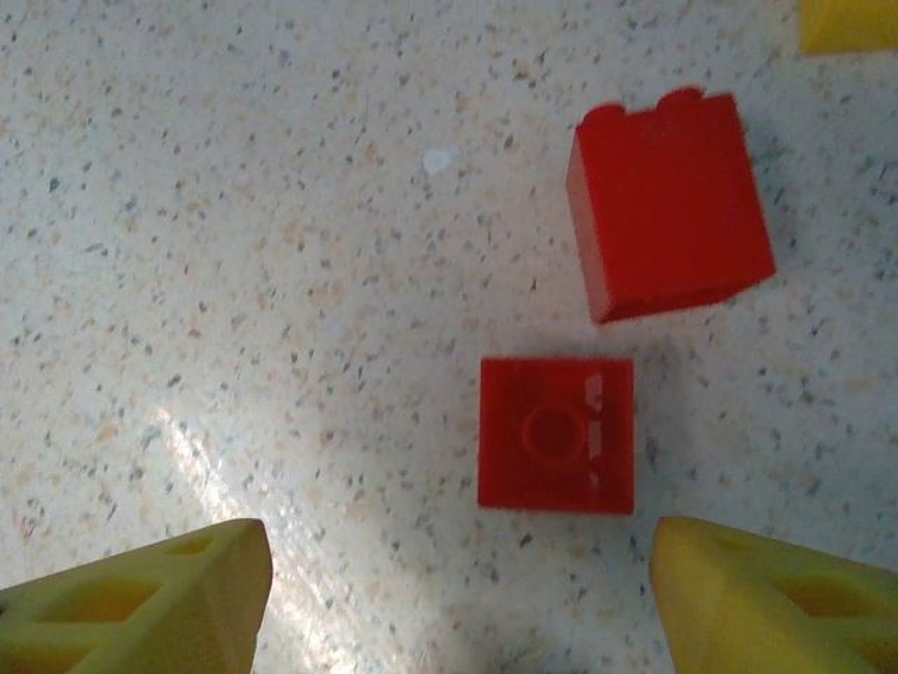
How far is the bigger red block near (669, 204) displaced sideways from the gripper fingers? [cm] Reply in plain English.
4.2 centimetres right, approximately.
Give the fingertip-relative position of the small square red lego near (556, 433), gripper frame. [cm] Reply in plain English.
2.1 centimetres right, 0.4 centimetres up and 2.8 centimetres forward to get there.
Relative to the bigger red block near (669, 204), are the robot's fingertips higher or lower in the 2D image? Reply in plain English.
In the 2D image, the robot's fingertips appear lower than the bigger red block near (669, 204).
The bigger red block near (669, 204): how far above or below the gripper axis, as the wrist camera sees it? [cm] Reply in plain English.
4.9 centimetres up in the wrist view.
